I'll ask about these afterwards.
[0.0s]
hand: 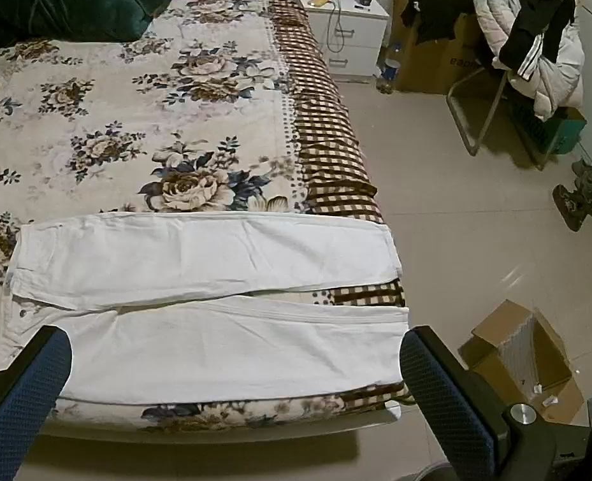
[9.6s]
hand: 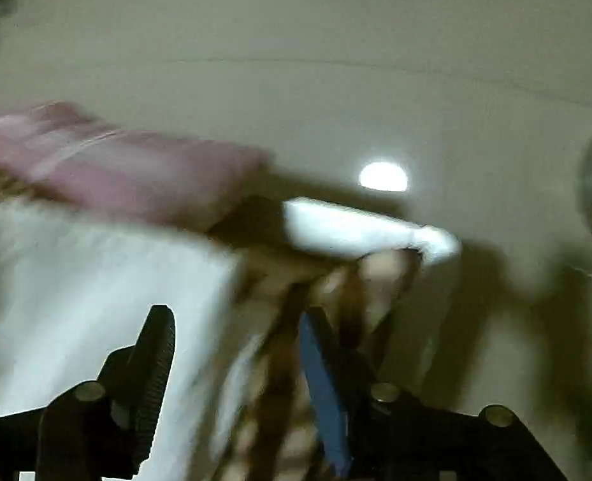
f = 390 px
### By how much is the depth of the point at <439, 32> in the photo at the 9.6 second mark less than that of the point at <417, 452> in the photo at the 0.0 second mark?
42.2 centimetres

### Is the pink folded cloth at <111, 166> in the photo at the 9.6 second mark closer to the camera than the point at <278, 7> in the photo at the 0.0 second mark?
Yep

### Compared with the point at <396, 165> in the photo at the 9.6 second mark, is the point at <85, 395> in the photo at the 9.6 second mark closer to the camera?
Yep

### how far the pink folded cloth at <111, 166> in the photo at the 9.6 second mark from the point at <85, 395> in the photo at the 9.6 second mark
About 27.2 centimetres

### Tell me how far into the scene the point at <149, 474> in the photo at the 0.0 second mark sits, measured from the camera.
About 89.3 centimetres

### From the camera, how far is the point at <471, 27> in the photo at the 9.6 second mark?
About 61.1 centimetres

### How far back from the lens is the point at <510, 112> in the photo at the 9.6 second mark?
About 60.2 centimetres

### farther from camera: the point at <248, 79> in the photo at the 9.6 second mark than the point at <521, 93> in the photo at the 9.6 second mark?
Yep

